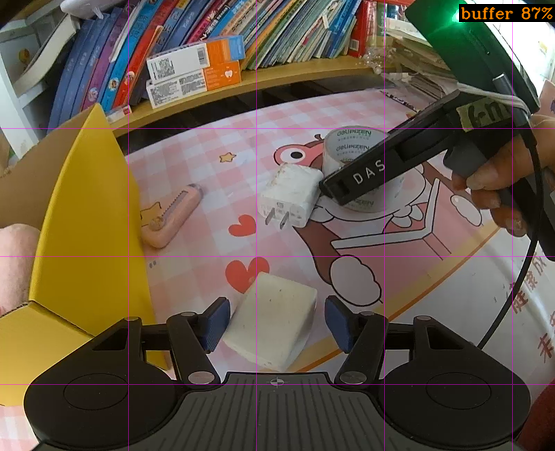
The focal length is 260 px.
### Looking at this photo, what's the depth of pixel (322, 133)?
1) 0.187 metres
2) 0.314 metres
2

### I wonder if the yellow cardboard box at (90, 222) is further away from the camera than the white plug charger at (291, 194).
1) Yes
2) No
2

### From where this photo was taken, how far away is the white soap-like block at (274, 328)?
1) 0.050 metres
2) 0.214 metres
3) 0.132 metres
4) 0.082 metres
3

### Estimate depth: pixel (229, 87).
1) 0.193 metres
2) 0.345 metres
2

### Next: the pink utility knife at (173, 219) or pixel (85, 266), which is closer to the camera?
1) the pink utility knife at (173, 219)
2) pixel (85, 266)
2

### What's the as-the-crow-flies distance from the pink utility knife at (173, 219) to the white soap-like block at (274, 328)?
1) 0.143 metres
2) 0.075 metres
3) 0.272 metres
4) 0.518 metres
1

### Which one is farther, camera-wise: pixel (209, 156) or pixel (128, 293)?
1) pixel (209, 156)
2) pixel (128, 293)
1

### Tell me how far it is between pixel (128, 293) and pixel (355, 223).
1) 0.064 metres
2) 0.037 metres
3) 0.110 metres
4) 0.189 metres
4

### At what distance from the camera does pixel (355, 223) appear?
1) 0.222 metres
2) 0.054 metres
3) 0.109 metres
1

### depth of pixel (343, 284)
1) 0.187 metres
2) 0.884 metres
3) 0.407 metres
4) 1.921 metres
1

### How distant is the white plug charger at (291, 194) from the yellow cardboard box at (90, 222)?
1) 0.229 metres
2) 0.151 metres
2

